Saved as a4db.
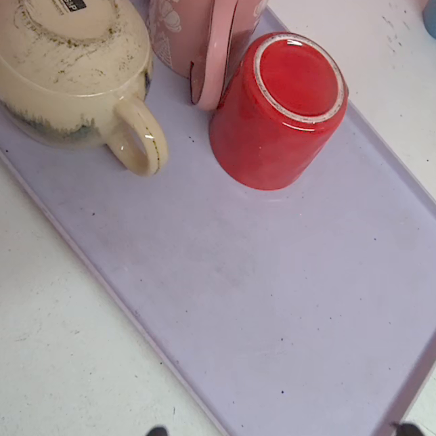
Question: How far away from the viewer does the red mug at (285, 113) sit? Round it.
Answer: Around 31 centimetres.

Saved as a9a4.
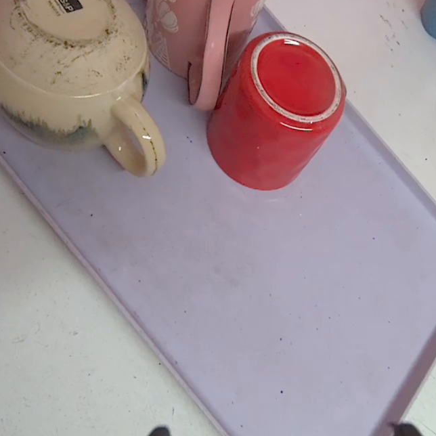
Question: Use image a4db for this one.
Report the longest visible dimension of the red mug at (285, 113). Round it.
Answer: Around 11 centimetres.

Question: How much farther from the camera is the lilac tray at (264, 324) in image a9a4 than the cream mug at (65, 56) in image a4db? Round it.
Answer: 8 centimetres.

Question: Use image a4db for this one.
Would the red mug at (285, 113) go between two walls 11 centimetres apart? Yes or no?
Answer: Yes.

